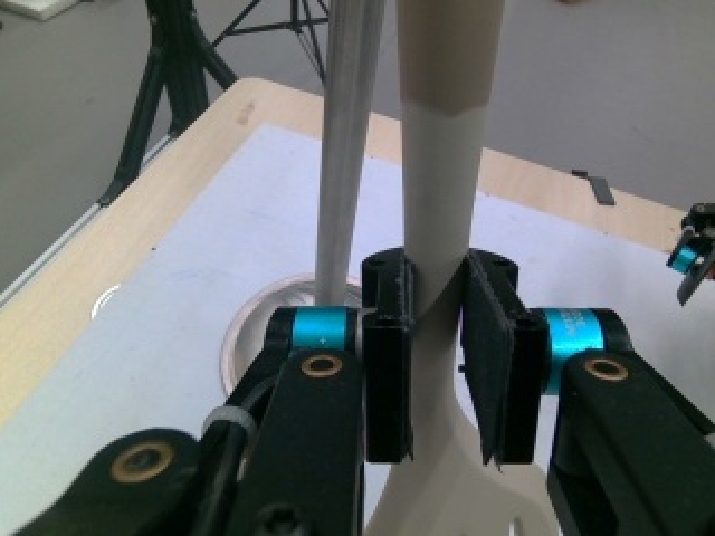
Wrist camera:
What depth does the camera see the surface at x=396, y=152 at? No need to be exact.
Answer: The range from the camera to the surface at x=396, y=152 is 21 inches.
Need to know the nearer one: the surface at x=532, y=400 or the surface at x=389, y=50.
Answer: In the comparison between the surface at x=532, y=400 and the surface at x=389, y=50, the closer to the camera is the surface at x=532, y=400.
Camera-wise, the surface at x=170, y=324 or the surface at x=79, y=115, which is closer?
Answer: The surface at x=170, y=324 and the surface at x=79, y=115 differ in depth, and the closer of them is the surface at x=170, y=324.
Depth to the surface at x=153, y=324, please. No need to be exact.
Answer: The surface at x=153, y=324 lies at roughly 15 inches from the camera.
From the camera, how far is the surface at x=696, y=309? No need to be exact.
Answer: The z-distance from the camera to the surface at x=696, y=309 is 17 inches.
